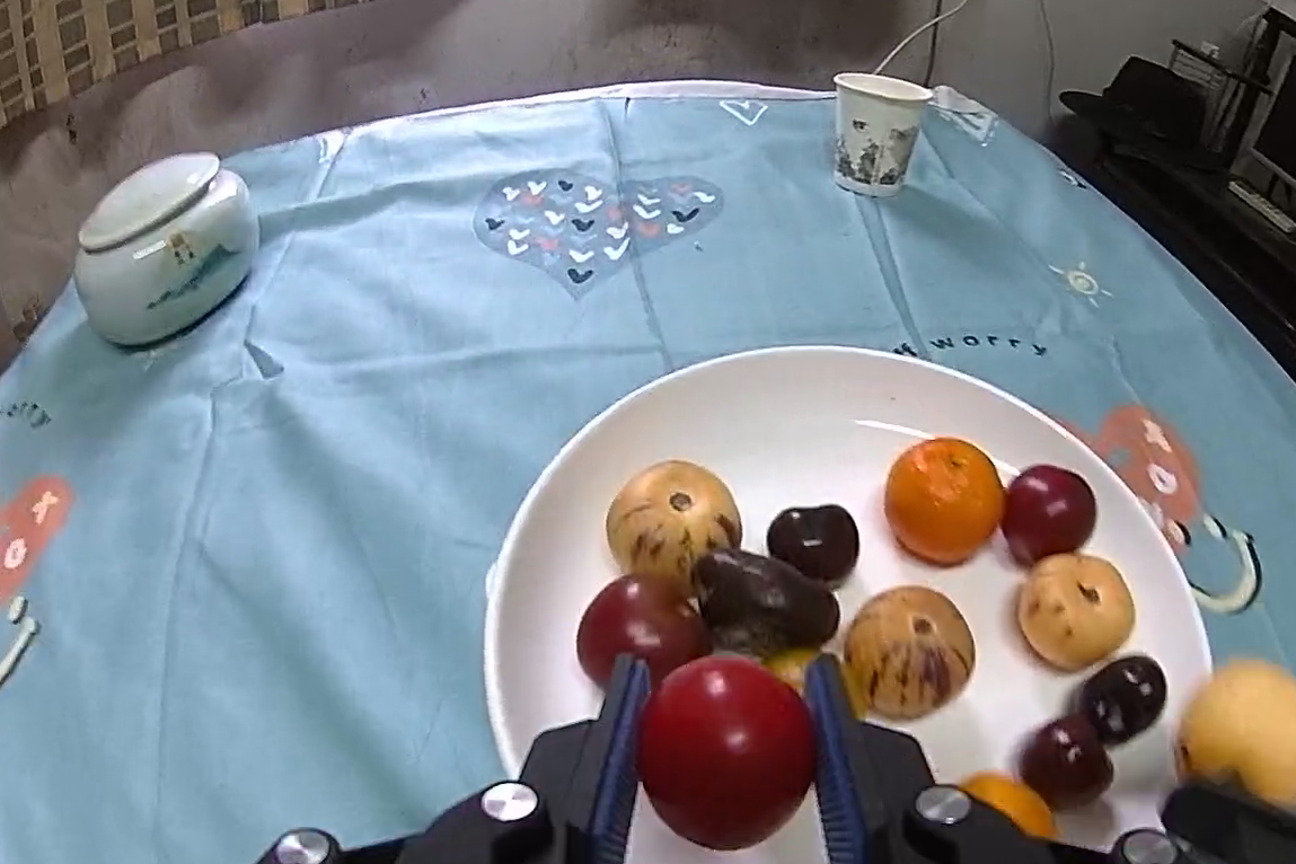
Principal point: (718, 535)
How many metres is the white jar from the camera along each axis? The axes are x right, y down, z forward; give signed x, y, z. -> (-0.321, -0.144, 0.286)
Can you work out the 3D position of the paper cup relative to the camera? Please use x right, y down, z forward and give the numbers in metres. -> (0.108, -0.270, 0.422)
